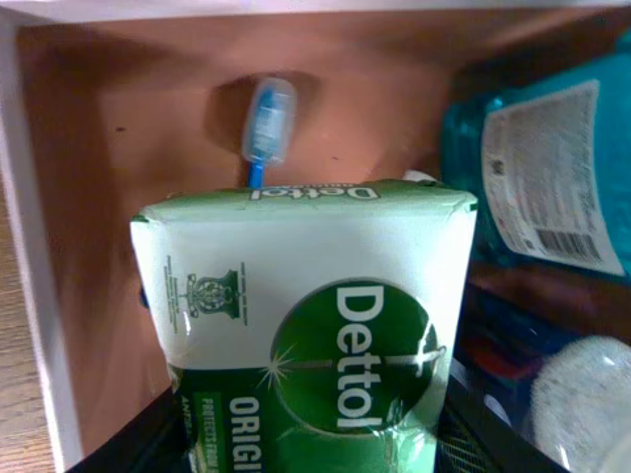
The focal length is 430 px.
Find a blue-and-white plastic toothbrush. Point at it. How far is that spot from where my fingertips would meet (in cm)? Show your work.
Where the fingertips would meet: at (314, 388), depth ≈ 9.5 cm
Blue-and-white plastic toothbrush: at (263, 139), depth ≈ 18.4 cm
Ahead = object depth − fingertip depth = 18.4 − 9.5 = 8.9 cm
Right of the fingertips ≈ -2.3 cm
Down from the fingertips ≈ -7.6 cm
Total distance = √(ahead² + right² + down²) = √(8.9² + (-2.3)² + (-7.6)²) = 11.9 cm
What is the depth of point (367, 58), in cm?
17.6
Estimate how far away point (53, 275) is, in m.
0.11
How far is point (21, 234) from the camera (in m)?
0.10
